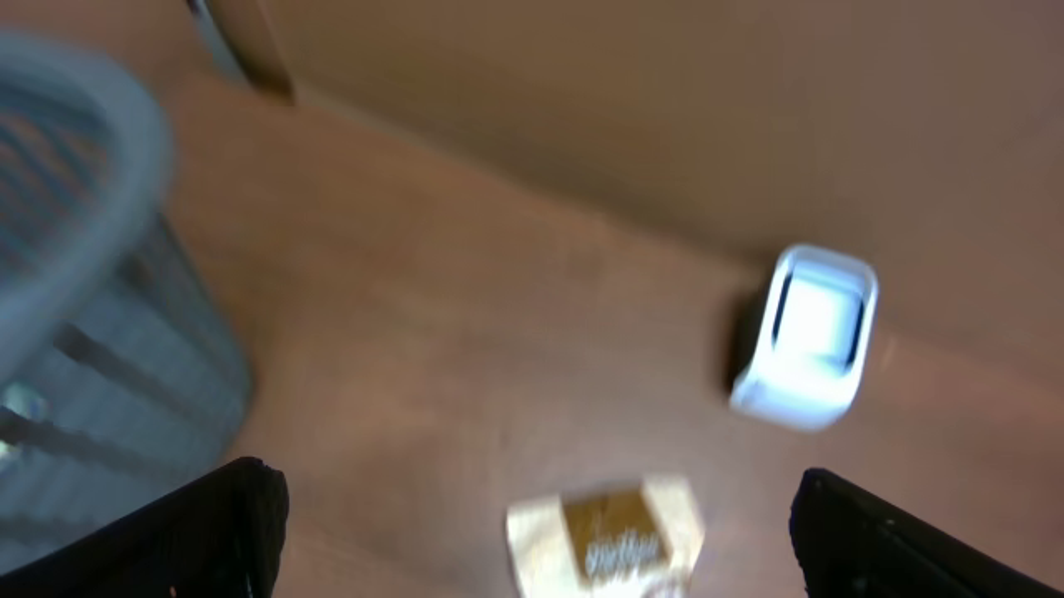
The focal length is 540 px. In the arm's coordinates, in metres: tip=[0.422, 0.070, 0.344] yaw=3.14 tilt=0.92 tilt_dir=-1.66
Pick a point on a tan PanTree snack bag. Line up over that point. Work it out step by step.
Tan PanTree snack bag: pixel (607, 545)
Where the gripper would land: (474, 549)
Error right in the picture: about 0.099 m
Error up in the picture: about 0.003 m
Picture right, in the arm's axes = (cos(yaw), sin(yaw)) = (cos(3.14), sin(3.14)) = (-1.000, 0.002)
Picture up, in the arm's axes = (-sin(yaw), cos(yaw)) = (-0.002, -1.000)
Move = error right * picture right + error up * picture up = 0.099 * (-1.000, 0.002) + 0.003 * (-0.002, -1.000) = (-0.099, -0.003) m
Goal = tip + move = (0.422, 0.070) + (-0.099, -0.003) = (0.323, 0.067) m
Length of the move = sqrt((-0.099)^2 + (-0.003)^2) = 0.099 m
Lined up to begin with (within 0.02 m)? 0.099 >= 0.02, so no
